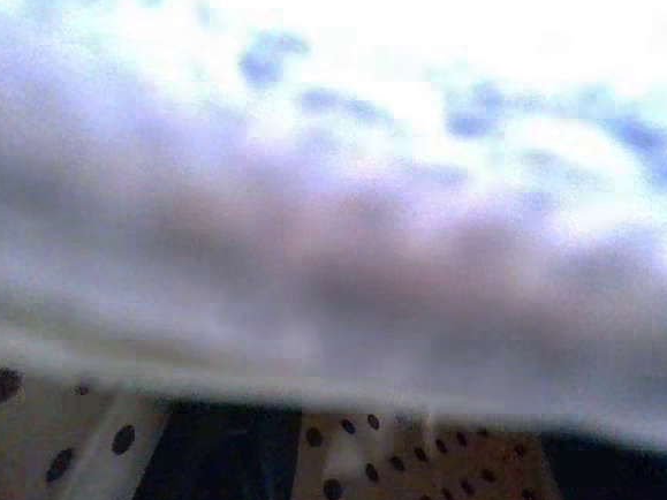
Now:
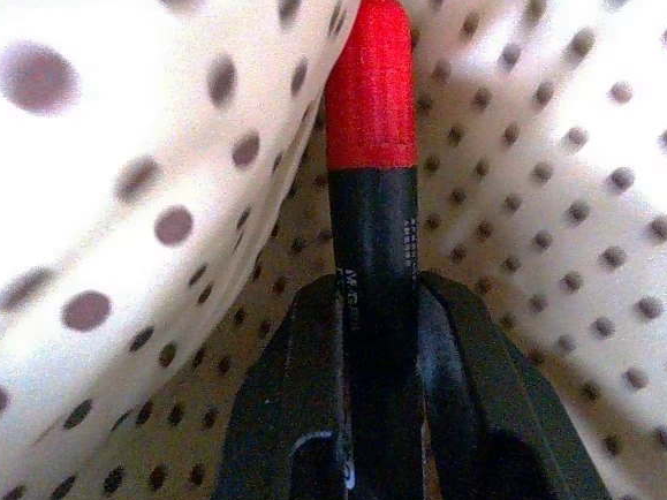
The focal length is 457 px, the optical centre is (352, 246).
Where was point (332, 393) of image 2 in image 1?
moved
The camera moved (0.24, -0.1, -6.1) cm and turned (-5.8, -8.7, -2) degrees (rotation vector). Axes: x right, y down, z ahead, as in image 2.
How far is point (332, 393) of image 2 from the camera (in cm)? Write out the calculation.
In image 1: it moved, so can't triangulate
Depth by eye ≈ 6.4 cm
